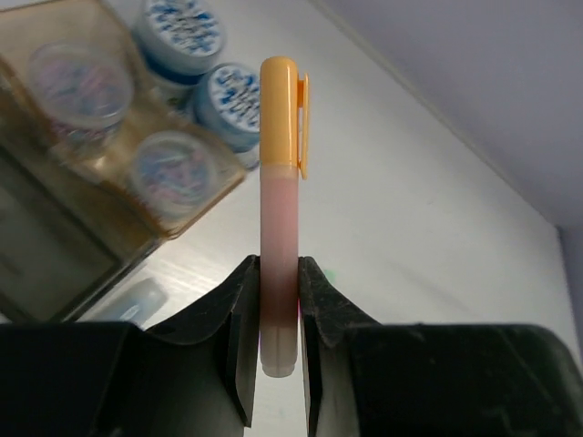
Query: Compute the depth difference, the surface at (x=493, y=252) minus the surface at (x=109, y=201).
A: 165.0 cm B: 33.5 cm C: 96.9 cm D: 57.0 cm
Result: B
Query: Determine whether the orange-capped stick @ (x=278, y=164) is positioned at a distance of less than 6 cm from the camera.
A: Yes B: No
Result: B
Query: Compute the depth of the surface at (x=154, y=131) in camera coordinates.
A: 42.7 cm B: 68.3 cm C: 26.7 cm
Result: C
